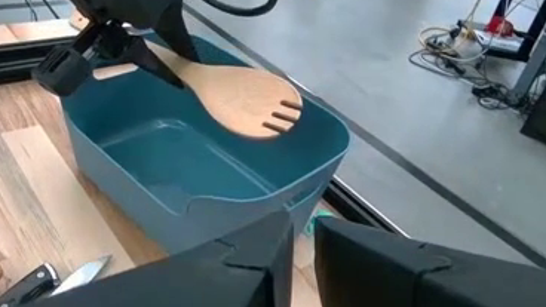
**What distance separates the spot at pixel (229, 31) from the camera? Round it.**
Looks like 3.1 m.

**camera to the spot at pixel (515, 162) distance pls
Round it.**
I'd estimate 2.4 m.

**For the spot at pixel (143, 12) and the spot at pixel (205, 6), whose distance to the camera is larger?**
The spot at pixel (205, 6) is the farther one.

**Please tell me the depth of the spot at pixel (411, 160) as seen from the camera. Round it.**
Approximately 2.3 m.

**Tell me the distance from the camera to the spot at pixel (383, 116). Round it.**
I'd estimate 2.6 m.

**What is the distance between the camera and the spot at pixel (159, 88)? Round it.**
Its depth is about 0.6 m.

